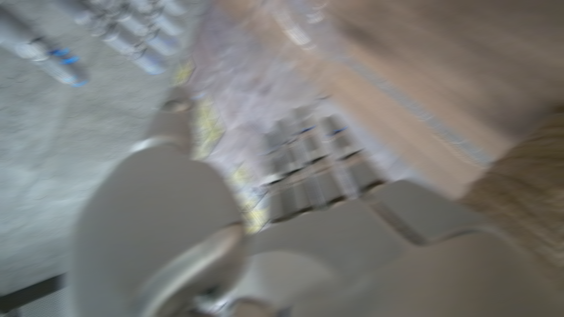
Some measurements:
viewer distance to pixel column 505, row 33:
97 mm
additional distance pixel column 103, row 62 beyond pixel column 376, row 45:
454 mm
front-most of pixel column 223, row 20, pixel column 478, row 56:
pixel column 478, row 56
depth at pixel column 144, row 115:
853 mm
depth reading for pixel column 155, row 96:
831 mm
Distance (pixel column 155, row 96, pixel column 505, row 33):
989 mm
